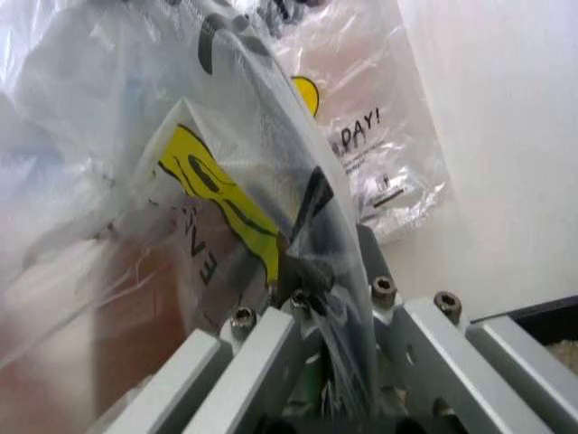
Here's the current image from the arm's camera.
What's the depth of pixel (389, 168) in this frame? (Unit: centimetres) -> Approximately 35.9 centimetres.
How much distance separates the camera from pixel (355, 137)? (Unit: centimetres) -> Approximately 36.2 centimetres.
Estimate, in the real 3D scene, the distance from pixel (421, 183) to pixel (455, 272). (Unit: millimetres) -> Approximately 116 millimetres.
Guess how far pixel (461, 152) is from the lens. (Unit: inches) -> Approximately 13.7 inches.
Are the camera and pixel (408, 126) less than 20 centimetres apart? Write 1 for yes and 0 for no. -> 0
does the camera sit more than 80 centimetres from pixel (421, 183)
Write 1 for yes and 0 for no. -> 0
